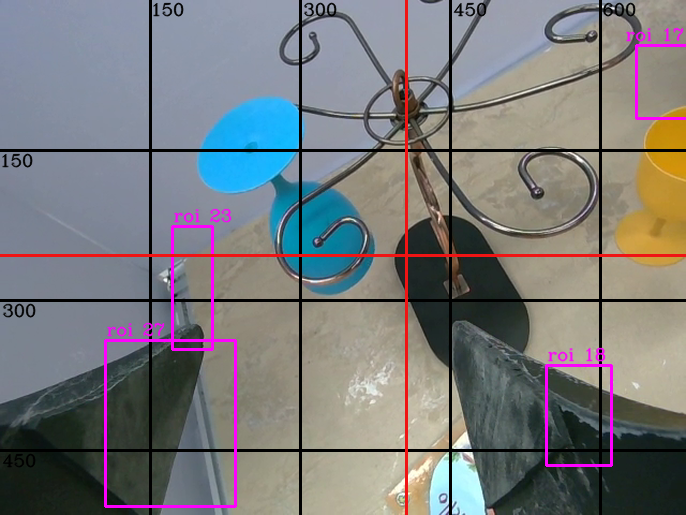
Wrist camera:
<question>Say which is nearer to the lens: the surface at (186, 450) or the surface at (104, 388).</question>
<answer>The surface at (104, 388), it seems.</answer>
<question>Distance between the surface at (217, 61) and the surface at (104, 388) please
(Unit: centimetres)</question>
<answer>Approximately 52.1 cm.</answer>
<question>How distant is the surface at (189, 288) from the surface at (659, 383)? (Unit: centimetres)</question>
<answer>Around 65.2 cm.</answer>
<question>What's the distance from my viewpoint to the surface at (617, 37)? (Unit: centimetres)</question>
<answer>The camera is 61.5 cm from the surface at (617, 37).</answer>
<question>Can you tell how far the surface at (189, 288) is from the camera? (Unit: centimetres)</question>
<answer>70.0 cm.</answer>
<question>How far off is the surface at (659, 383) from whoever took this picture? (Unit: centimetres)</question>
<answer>Its depth is about 41.6 cm.</answer>
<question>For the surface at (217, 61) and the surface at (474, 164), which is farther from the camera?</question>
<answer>Looks like the surface at (474, 164).</answer>
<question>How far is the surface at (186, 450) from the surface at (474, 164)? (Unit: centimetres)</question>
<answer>Best guess: 56.7 cm.</answer>
